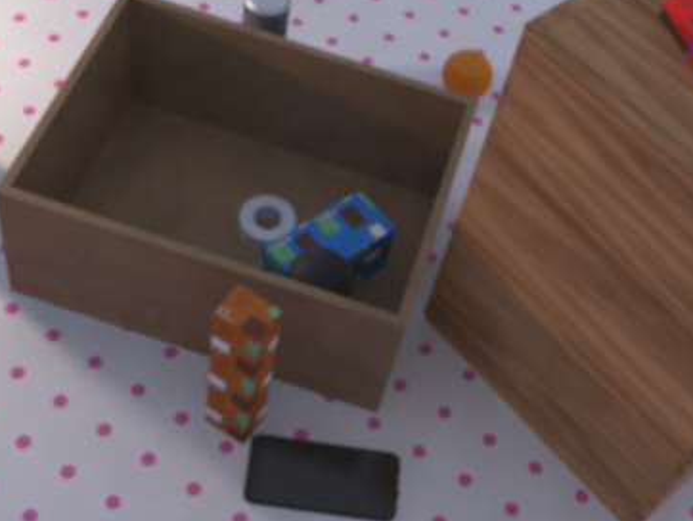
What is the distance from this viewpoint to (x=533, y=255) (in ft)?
3.561

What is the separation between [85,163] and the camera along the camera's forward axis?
1321 mm

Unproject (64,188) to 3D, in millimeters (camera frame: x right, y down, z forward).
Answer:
(-300, -76, 1278)

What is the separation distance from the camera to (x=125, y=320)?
48.45 inches

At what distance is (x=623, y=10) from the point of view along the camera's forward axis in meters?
0.967

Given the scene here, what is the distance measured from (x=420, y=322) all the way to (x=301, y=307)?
0.724 feet

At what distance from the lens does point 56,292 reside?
122.6 centimetres

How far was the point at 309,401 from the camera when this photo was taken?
4.020ft

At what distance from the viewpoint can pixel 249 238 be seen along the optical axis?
4.296 ft

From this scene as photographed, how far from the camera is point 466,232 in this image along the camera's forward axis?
1.152 metres

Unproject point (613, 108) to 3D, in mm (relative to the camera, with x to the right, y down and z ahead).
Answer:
(204, -116, 908)

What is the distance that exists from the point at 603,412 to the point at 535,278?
0.474 feet

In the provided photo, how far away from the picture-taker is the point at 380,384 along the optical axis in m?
1.180

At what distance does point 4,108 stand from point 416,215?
49.0 cm

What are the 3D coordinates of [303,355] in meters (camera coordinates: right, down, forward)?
(-0.042, 0.093, 1.180)
